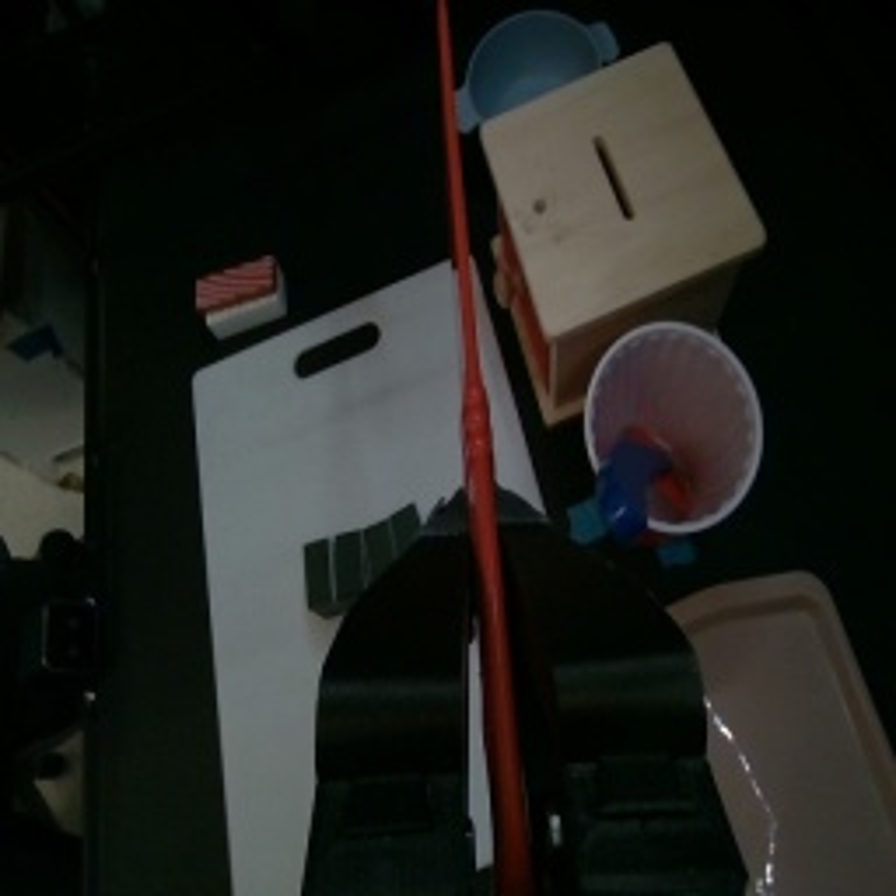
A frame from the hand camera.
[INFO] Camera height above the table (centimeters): 41.4
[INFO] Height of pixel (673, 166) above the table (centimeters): 11.0
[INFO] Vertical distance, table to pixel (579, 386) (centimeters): 3.3
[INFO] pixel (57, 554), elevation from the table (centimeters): 2.7
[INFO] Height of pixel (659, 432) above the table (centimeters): 2.5
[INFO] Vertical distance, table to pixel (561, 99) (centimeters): 11.0
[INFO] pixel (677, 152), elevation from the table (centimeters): 10.9
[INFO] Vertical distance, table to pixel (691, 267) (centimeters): 11.0
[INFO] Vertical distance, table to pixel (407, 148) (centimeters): 0.0
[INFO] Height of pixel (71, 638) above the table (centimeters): 2.4
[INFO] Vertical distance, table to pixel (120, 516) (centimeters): 0.0
